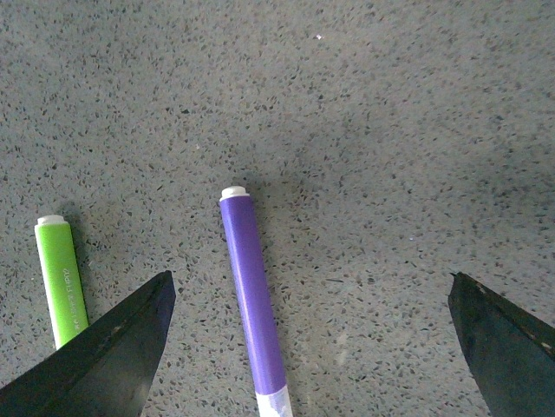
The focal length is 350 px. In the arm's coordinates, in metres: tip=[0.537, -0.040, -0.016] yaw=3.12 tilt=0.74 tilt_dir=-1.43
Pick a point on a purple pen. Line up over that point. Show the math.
Purple pen: at (236, 203)
Going straight down, the gripper lands at: (313, 286)
Error right in the image ≈ -0.036 m
Error up in the image ≈ 0.038 m
Image right, in the arm's axes = (cos(yaw), sin(yaw)) = (cos(3.12), sin(3.12)) = (-1.000, 0.022)
Image up, in the arm's axes = (-sin(yaw), cos(yaw)) = (-0.022, -1.000)
Move = error right · image right + error up · image up = -0.036 · (-1.000, 0.022) + 0.038 · (-0.022, -1.000) = (0.035, -0.039) m
Goal = tip + move = (0.537, -0.040) + (0.035, -0.039) = (0.572, -0.079) m
Distance to move = √(0.035² + (-0.039)²) = 0.052 m
Lined up before moving (within 0.02 m)? 0.052 ≥ 0.02, so no
